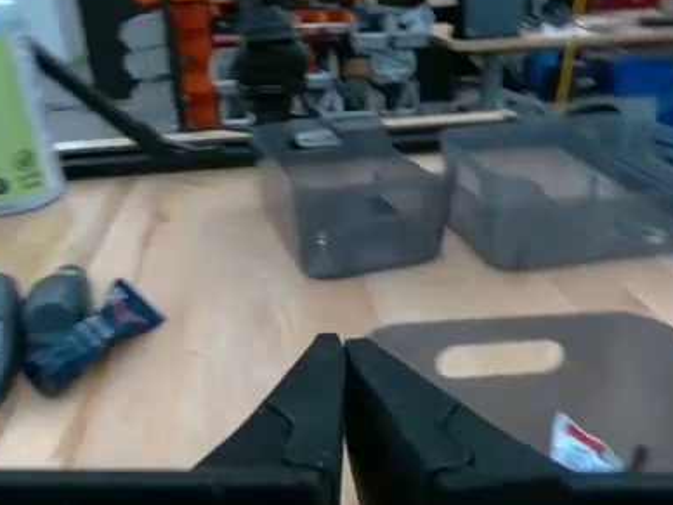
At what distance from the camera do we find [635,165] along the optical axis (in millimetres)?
581

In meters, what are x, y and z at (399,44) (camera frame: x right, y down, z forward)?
(0.237, -0.800, 2.214)

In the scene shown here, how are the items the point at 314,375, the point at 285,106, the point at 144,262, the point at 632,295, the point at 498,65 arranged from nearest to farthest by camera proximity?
the point at 314,375 → the point at 632,295 → the point at 144,262 → the point at 285,106 → the point at 498,65

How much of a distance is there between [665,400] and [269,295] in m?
0.267

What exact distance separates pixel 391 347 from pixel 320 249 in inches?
8.06

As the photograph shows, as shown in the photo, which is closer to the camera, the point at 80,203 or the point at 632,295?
the point at 632,295

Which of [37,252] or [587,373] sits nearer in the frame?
[587,373]

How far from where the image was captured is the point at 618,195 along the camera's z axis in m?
0.449

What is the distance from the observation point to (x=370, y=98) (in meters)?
2.369

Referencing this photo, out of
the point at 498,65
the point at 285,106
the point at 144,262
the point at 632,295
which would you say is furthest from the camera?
the point at 498,65

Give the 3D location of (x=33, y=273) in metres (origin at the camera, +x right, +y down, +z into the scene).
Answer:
(-0.265, 0.018, 0.469)

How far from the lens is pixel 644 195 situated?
17.77 inches

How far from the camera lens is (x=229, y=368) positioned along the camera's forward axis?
1.171 ft

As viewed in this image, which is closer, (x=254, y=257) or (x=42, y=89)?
(x=254, y=257)

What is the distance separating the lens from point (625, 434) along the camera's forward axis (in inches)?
10.36

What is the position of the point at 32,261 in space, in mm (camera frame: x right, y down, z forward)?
(-278, 8, 489)

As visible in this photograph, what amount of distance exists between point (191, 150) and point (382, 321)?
1.333ft

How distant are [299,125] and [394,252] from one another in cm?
20.9

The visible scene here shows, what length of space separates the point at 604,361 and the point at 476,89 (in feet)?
11.848

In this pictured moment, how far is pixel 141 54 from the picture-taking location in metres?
2.376

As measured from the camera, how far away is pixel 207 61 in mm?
2305

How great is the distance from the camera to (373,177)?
0.610m

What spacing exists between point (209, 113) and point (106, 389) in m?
2.222
